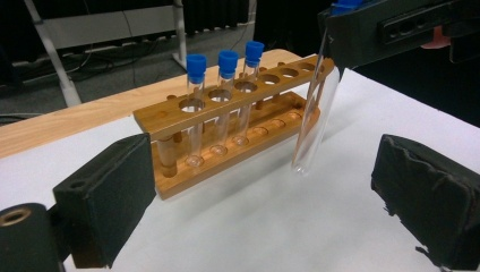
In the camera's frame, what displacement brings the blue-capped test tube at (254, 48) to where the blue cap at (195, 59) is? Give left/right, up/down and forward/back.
4.8 centimeters left, 1.8 centimeters down and 2.4 centimeters back.

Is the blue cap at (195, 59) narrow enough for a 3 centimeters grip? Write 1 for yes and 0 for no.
1

